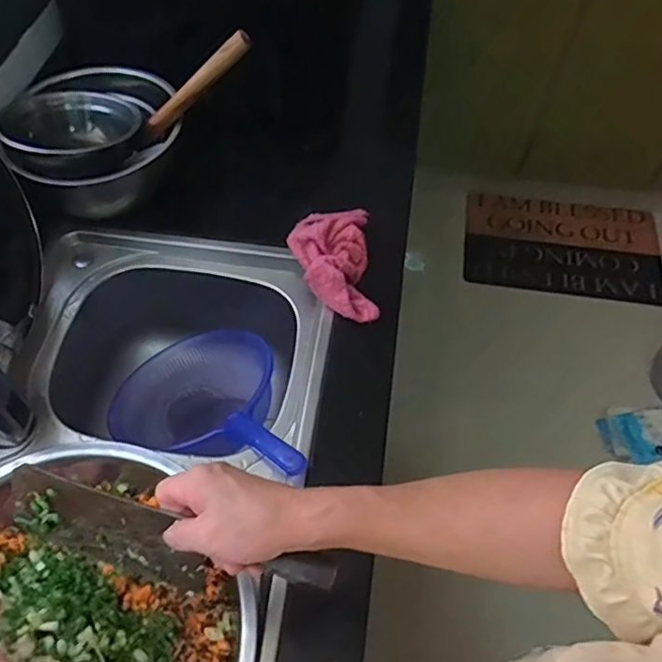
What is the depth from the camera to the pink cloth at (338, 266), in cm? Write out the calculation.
Opposite edges: (356, 208), (356, 323)
True size parallel to the image plane ≈ 14.6 cm
Size in pixels = 323 - 208 = 115 px
Focal length ≈ 580 px
Distance from the camera = focal length × true size / size in pixels = 580 × 14.6 / 115 = 73.6 cm
